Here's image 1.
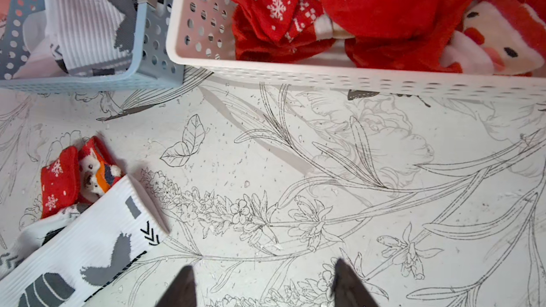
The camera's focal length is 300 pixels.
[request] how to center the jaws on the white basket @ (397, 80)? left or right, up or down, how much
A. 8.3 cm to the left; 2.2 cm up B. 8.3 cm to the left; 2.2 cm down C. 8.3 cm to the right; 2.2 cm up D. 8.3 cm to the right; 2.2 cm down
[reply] C
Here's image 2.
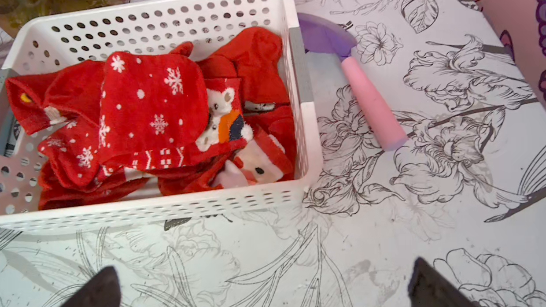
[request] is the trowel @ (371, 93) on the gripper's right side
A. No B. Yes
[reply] B
